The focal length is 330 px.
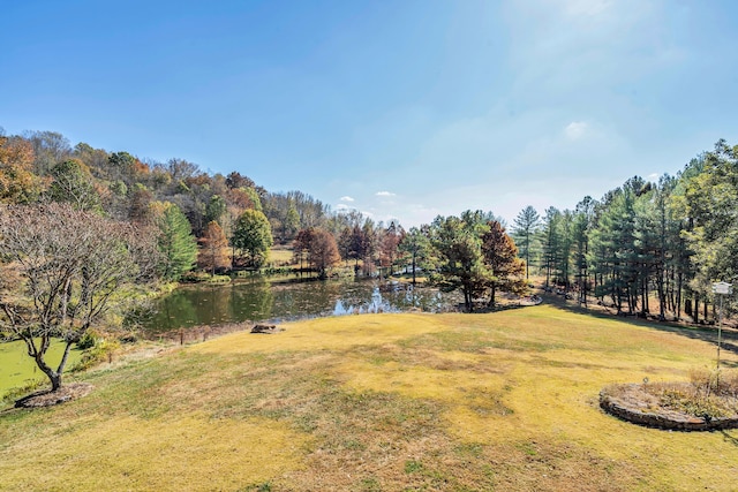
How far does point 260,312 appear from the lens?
3394 centimetres

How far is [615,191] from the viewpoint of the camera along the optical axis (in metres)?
78.1

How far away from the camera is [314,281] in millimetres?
58219

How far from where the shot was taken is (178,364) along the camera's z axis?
14.6 metres

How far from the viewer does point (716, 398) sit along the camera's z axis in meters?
9.23

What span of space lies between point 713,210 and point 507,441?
16.6 m

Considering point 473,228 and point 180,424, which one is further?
point 473,228

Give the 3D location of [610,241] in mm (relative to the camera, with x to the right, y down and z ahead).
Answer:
(26046, -497, 35375)

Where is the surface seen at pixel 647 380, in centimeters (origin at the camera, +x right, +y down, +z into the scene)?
(906, 439, 1067)

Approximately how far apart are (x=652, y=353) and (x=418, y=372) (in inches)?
496

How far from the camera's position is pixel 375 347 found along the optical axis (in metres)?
16.4

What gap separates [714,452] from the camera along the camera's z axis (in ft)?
23.4

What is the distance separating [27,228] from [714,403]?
2207 cm

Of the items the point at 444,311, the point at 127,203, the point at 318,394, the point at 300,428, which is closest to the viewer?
the point at 300,428

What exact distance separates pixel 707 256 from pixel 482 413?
16.8 meters

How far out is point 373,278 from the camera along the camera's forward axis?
217ft

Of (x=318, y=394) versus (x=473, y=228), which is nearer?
(x=318, y=394)

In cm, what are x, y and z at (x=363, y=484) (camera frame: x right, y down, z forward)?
(-10, 465, 639)

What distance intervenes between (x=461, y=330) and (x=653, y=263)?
82.8 ft

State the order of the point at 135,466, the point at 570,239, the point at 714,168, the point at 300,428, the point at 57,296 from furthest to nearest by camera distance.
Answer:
the point at 570,239
the point at 714,168
the point at 57,296
the point at 300,428
the point at 135,466

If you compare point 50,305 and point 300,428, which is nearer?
point 300,428

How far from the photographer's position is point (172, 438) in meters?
8.15

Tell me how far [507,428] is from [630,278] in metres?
34.2
